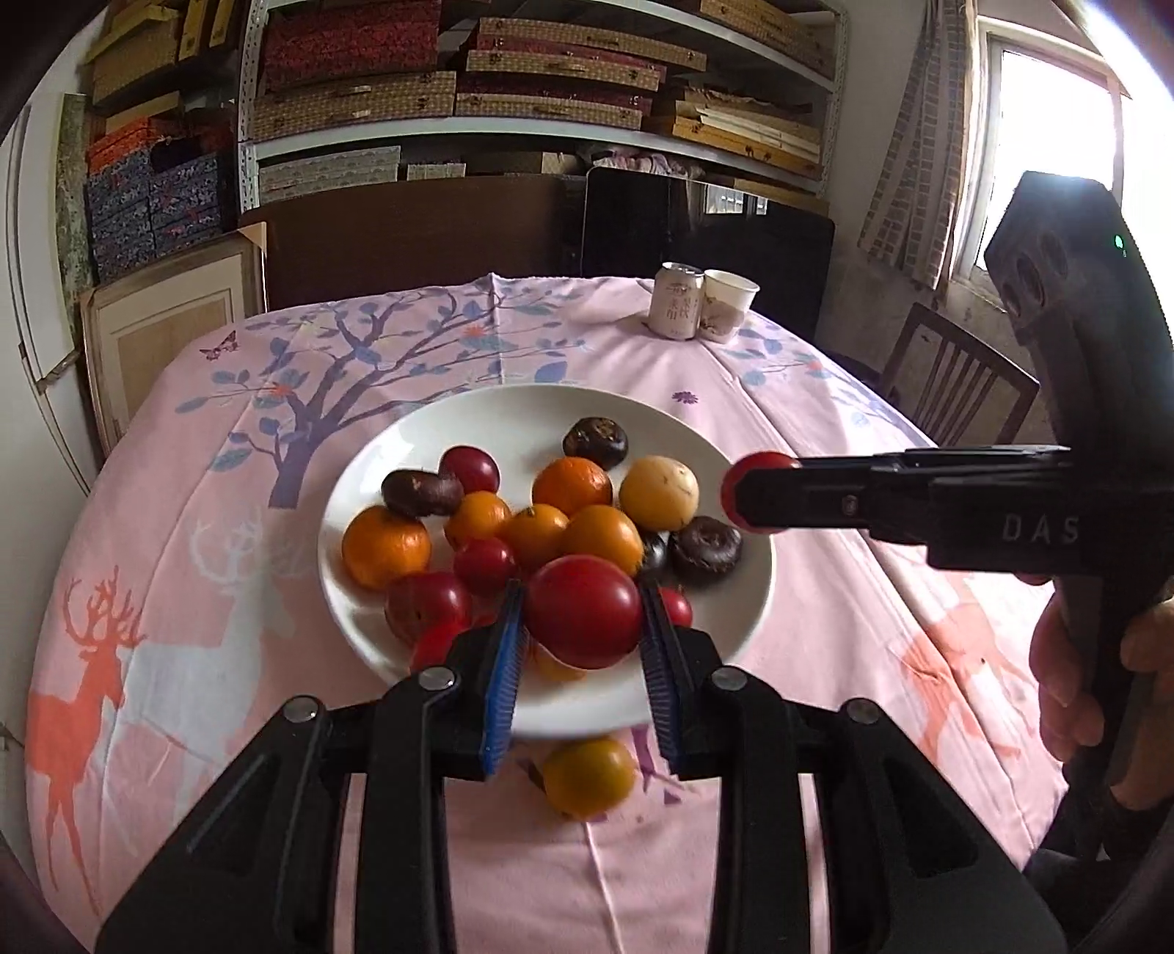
### What would you say the width of the red tomato at <580, 607> is in cm? No need to be exact. Answer in a sentence.
That'd be about 3 cm.

### Between the red tomato at <580, 607> and the orange at <385, 548>, what's closest to the camera? Answer in a sentence.
The red tomato is closer to the camera.

### At what distance from the camera does the paper cup appear in cm? No need to be exact. Answer in a sentence.
That's 52 cm.

